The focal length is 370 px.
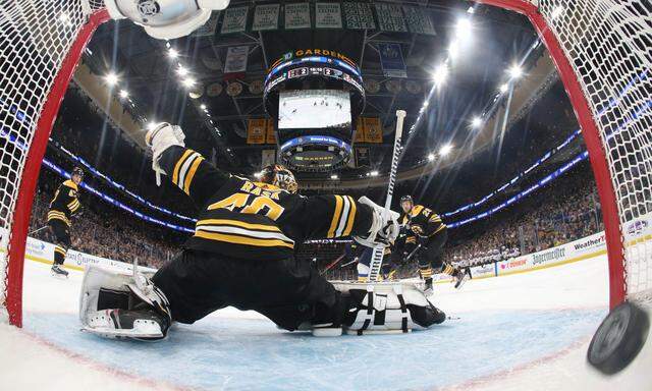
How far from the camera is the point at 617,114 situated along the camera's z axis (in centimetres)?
130

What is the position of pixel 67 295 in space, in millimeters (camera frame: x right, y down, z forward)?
(-2058, 800, 2924)

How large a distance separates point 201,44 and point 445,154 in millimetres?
12329

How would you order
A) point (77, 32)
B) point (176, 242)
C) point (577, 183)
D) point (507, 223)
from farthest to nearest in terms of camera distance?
point (176, 242)
point (507, 223)
point (577, 183)
point (77, 32)

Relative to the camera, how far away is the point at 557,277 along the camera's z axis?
4918 mm

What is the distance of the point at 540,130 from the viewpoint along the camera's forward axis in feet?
45.5

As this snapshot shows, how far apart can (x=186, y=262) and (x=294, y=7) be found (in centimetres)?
866

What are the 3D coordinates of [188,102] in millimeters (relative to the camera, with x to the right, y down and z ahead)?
(-5199, -3537, 13922)

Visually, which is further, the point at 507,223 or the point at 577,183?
the point at 507,223

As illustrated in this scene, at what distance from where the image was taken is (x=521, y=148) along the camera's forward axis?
15.2m

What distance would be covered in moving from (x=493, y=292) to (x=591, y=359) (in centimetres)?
394

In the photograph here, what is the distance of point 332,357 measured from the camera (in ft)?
4.34

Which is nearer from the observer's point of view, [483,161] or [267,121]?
[267,121]

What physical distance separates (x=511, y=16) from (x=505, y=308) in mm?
9692

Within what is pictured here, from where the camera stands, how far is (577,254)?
23.1 ft

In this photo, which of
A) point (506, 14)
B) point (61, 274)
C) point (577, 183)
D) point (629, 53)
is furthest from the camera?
point (577, 183)

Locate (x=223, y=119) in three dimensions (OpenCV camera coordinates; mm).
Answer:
(-3975, -2946, 14242)

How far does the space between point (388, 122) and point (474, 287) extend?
1039 cm

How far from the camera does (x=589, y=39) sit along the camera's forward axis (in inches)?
54.0

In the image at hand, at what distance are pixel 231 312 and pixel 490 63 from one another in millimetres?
11592

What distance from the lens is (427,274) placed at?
5855mm

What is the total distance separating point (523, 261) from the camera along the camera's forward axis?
8641 mm

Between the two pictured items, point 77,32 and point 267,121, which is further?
point 267,121
